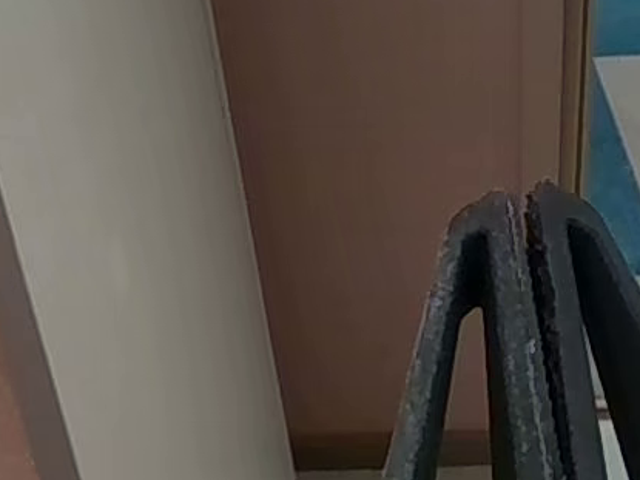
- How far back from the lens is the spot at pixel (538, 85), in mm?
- 855 mm
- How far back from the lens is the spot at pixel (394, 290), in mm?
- 1012 mm
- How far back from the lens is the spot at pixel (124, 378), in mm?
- 509 mm
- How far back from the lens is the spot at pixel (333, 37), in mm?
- 867 mm
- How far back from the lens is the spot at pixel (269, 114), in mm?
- 907 mm
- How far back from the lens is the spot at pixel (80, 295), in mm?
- 461 mm
